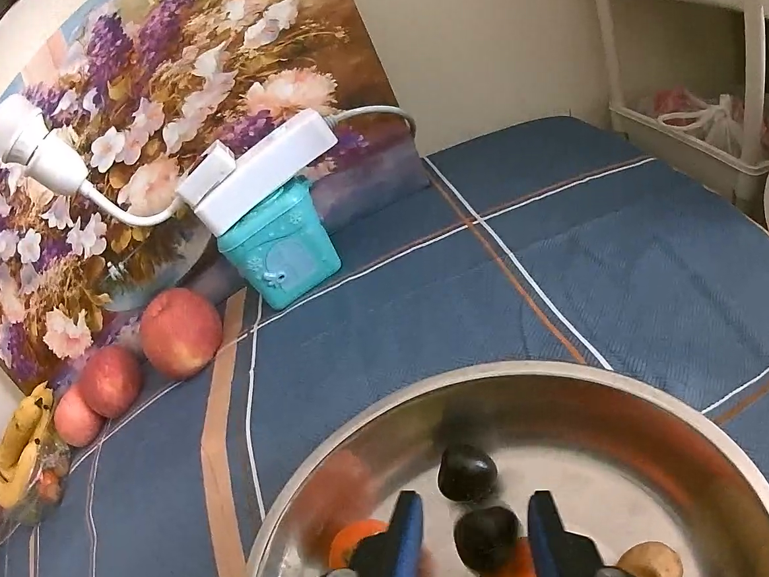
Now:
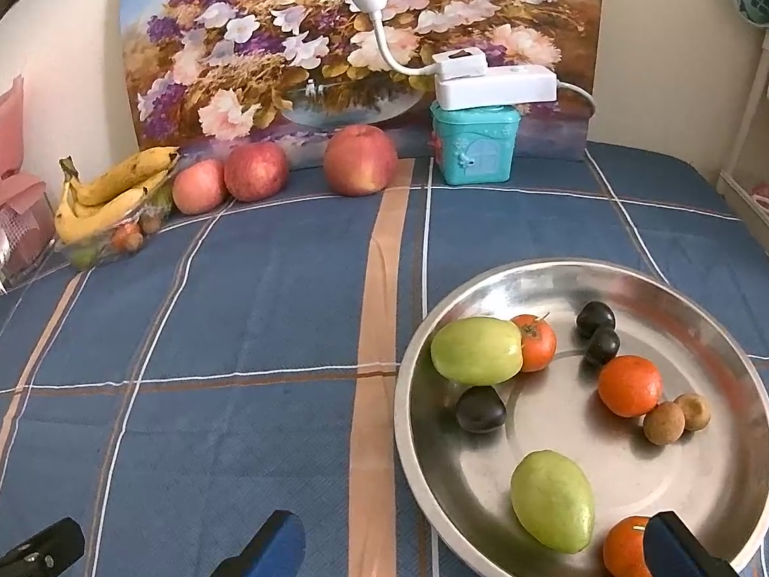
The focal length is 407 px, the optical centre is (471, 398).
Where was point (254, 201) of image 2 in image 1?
[121, 416]
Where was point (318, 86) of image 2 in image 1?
[118, 266]
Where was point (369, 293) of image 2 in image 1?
[215, 526]
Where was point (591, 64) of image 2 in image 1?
[376, 66]
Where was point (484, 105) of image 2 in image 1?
[255, 205]
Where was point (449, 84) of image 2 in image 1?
[202, 207]
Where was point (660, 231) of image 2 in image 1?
[548, 237]
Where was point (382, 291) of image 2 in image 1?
[225, 520]
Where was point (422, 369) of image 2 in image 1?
out of view
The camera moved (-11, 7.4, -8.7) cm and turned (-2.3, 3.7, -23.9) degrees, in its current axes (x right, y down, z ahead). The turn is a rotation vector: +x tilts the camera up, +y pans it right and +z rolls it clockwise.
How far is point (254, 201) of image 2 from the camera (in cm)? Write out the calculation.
Match in image 1: (121, 416)
Lens distortion: too large to triangulate
Estimated depth ≈ 36.2 cm
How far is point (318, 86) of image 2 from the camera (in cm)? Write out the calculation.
Match in image 1: (118, 266)
Lens distortion: too large to triangulate
Estimated depth ≈ 32.8 cm
